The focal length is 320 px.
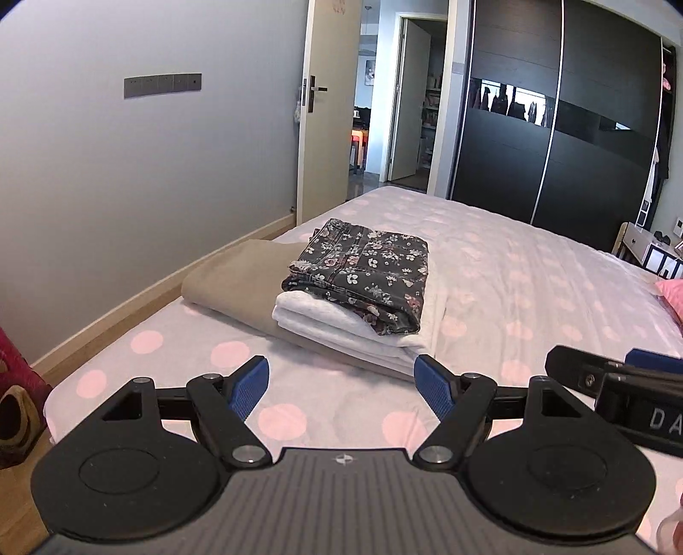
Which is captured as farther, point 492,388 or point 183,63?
point 183,63

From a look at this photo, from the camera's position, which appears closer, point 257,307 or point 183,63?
point 257,307

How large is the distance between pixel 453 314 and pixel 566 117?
209.5 centimetres

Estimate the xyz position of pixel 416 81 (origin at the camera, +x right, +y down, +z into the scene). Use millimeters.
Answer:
(945, -2640, 3419)

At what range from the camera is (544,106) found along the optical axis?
5.575ft

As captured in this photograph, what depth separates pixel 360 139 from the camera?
3.64 metres

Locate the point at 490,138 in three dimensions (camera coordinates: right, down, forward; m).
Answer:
(1.103, -1.117, 2.033)

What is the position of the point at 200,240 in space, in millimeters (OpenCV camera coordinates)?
(-785, -257, 1624)

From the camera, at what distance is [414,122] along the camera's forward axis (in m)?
3.74

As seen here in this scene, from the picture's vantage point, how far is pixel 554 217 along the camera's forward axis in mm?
2010

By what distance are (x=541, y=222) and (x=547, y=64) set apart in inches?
49.09

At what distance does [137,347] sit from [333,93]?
218.9 cm

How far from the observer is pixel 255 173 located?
1807 millimetres

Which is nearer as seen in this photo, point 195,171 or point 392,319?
point 392,319

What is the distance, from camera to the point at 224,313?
1.974 ft

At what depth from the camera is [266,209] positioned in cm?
201.5

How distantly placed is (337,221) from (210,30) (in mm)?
1343

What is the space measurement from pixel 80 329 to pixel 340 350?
1.33 metres

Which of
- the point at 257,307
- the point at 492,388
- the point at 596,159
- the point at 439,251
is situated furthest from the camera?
the point at 596,159

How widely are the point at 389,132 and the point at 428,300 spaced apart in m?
3.38

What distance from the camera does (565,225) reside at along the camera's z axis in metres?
1.98

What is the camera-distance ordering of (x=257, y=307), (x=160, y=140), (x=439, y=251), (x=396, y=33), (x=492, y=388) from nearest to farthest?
1. (x=492, y=388)
2. (x=257, y=307)
3. (x=439, y=251)
4. (x=160, y=140)
5. (x=396, y=33)

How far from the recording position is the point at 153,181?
1230 millimetres
